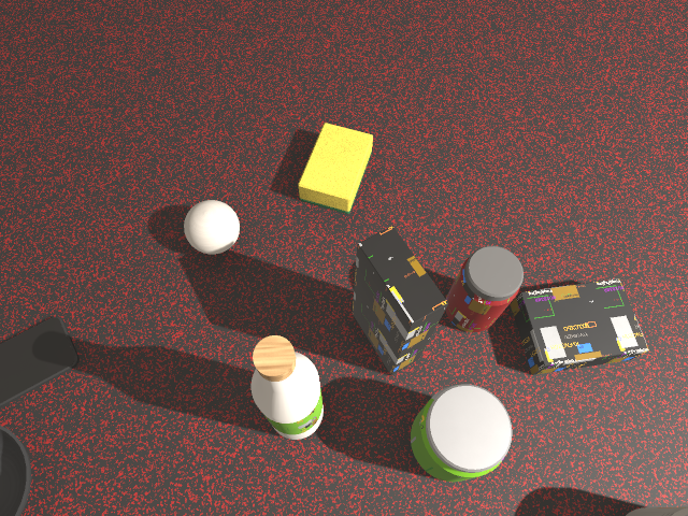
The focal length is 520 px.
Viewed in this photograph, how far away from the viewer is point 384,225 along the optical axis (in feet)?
2.26

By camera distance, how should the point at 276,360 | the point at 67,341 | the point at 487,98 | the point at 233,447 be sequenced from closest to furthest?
1. the point at 276,360
2. the point at 233,447
3. the point at 67,341
4. the point at 487,98

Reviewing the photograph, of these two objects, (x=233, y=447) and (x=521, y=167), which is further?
(x=521, y=167)

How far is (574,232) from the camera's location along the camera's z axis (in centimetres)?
68.7

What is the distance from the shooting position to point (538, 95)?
790 mm

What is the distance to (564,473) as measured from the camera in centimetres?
55.9

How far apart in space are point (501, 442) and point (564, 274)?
274 millimetres

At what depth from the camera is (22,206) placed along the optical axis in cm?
69.5

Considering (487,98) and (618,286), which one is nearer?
(618,286)

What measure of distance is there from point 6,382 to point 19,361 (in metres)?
0.03

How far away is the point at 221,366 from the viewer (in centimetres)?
60.5

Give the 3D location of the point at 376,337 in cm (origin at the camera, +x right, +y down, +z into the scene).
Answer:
(3.6, 8.7, 57.5)

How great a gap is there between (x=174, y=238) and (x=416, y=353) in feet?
1.12

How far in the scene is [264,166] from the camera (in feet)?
2.39

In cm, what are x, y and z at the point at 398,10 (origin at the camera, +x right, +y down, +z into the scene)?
(9.0, -41.0, 86.7)

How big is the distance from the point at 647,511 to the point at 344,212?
18.23 inches

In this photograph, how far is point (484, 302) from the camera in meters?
0.54

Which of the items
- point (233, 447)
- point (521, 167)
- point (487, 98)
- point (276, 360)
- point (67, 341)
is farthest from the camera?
point (487, 98)

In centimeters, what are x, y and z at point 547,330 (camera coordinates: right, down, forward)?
(22.7, 8.1, 58.4)

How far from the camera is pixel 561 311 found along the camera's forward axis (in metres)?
0.59

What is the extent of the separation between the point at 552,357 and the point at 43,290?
60.4cm

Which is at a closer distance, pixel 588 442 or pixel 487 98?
pixel 588 442

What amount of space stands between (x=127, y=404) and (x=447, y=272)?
1.334 feet
